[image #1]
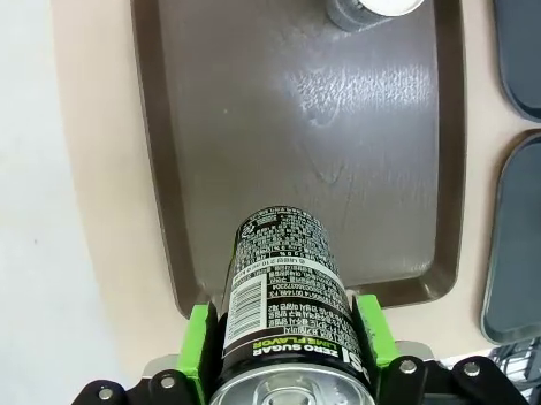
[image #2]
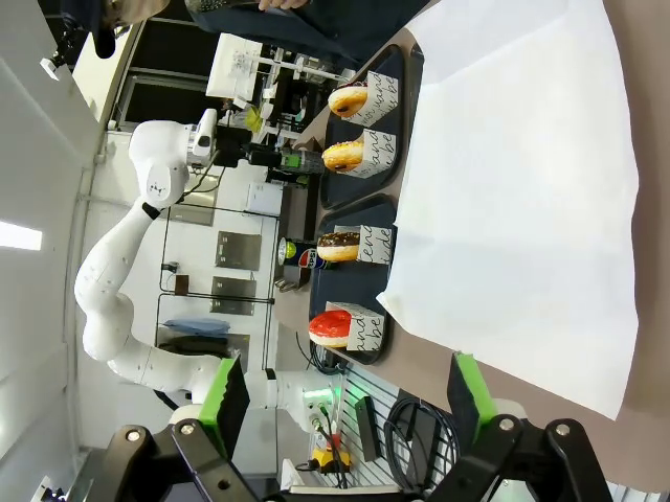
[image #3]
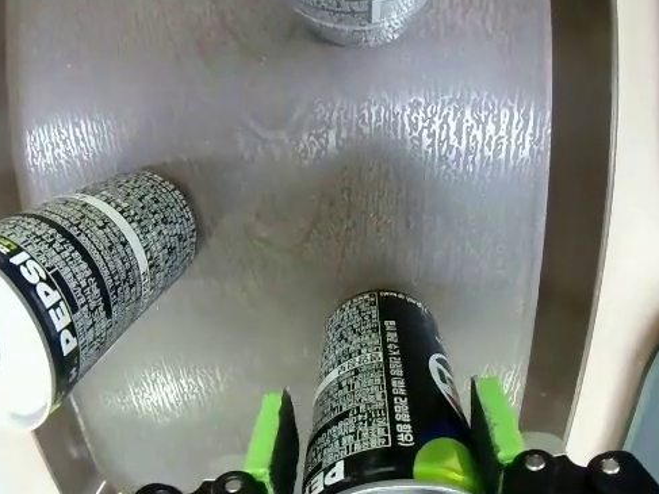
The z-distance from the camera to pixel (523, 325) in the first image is 0.458 m.
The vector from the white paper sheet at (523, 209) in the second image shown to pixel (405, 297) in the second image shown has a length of 0.176 m.
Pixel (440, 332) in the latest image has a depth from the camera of 0.221 m.
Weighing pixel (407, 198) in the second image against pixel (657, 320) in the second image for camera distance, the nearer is pixel (657, 320) in the second image.
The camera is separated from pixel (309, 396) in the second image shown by 1.030 m.
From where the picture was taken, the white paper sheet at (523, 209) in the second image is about 0.317 m away.
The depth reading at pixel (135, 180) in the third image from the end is 0.389 m.
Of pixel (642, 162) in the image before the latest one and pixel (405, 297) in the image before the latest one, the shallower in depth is pixel (642, 162) in the image before the latest one.
